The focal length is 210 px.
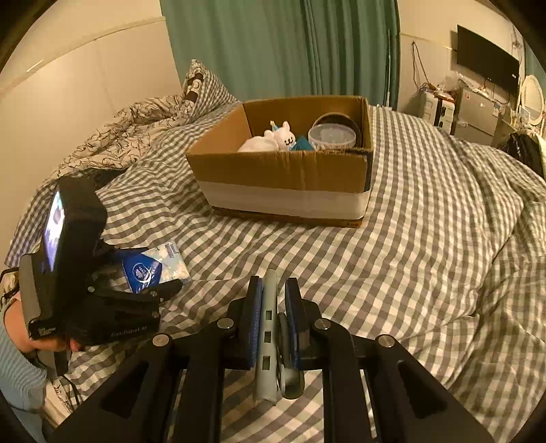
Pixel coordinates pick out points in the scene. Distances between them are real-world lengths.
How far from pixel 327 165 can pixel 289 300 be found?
0.452ft

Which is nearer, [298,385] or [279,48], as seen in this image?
[298,385]

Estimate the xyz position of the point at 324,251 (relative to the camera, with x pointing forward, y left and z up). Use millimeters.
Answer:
(228, -57, -26)

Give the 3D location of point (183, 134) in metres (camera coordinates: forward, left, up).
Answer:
(0.461, 0.225, 0.237)

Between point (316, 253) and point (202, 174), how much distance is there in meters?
0.167

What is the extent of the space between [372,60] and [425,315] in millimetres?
2251

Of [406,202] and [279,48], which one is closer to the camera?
[406,202]

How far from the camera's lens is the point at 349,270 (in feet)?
0.696

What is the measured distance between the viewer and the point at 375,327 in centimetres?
15.7

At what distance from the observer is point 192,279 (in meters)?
0.244

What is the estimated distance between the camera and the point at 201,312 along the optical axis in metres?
0.205

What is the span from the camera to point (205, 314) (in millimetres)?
203

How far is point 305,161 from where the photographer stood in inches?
7.47

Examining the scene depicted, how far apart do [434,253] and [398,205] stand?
0.085 metres

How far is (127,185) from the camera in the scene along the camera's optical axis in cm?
30.5

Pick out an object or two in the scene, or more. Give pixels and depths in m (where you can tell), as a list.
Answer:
- cardboard box (283,170): 0.206 m
- clear round tub (331,136)
- white plush toy (270,142): 0.308 m
- dark screen (488,57)
- black-and-white floral blanket (115,133): 0.512 m
- dark round tin (337,119): 0.289 m

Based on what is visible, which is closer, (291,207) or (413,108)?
(291,207)

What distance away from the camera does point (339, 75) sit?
65.15 inches
